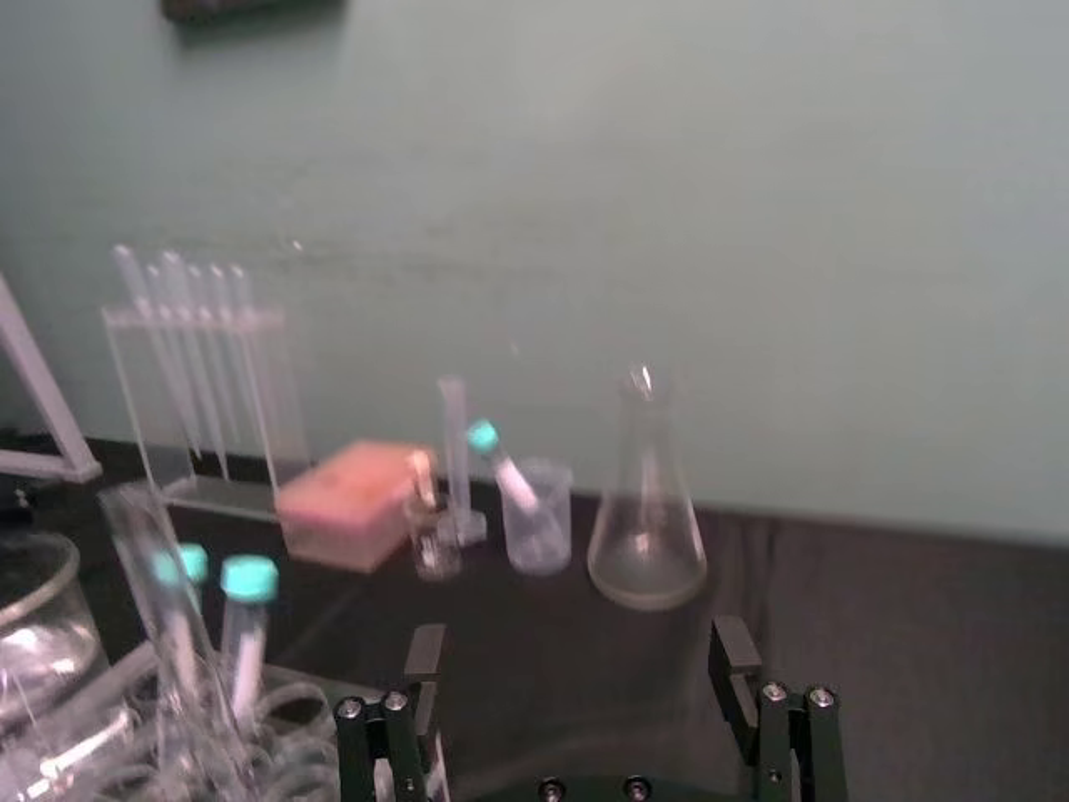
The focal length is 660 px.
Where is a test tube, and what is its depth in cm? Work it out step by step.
Position in the image: (251, 577)
Endpoints: (223, 642), (264, 643)
Size in the image = √((264 - 223)² + (643 - 642)²) = 41 px
True size ≈ 1.7 cm
Depth = focal length × true size / size in the image = 660 × 1.7 / 41 = 27.4 cm
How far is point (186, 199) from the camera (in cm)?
96.7
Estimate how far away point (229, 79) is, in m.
0.872
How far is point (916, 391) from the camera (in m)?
0.722
